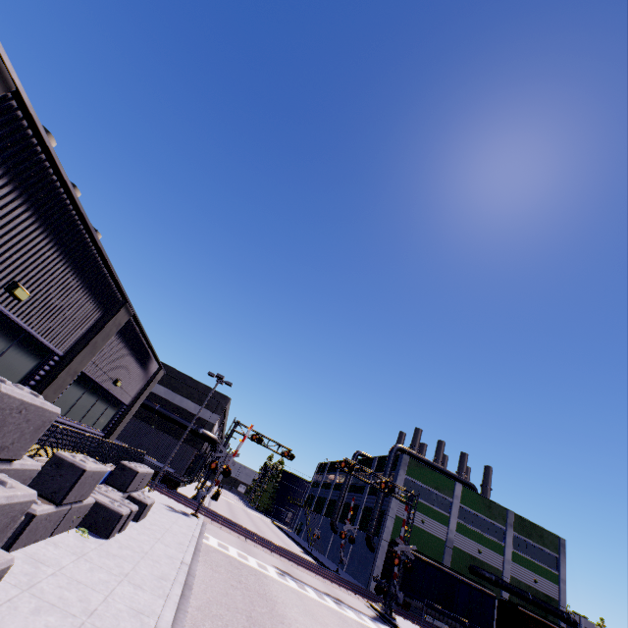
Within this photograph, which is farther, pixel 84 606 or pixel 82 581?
pixel 82 581

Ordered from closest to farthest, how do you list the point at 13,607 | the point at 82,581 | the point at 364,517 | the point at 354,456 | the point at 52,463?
the point at 13,607 → the point at 82,581 → the point at 52,463 → the point at 364,517 → the point at 354,456

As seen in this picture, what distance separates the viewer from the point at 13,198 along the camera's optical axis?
5.89 m

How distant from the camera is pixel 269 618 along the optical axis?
11.7 metres

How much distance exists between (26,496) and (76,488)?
17.0ft

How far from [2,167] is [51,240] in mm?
1963

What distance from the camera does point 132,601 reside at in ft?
24.3

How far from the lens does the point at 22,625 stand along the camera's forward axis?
16.4 ft

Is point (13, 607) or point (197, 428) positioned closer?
point (13, 607)

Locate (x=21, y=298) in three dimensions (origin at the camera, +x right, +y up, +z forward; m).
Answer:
(-6.47, 0.34, 6.93)

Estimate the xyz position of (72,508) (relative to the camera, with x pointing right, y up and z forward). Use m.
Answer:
(-6.79, -5.47, 8.82)

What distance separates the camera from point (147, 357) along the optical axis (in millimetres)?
15680

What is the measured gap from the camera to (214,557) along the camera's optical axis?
16141mm

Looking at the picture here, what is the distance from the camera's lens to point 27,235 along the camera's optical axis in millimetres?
6539

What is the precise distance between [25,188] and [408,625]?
3500cm

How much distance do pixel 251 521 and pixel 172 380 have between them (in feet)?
84.6

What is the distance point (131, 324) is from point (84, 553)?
736 cm

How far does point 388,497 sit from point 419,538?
5.35m

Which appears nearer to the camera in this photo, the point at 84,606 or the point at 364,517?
the point at 84,606

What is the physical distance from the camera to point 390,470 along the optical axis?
40938mm

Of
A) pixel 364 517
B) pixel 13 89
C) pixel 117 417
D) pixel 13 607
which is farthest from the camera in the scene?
pixel 364 517

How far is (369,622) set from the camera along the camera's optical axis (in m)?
19.9

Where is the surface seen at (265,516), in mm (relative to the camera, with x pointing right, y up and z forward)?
(-12356, -51544, 79875)
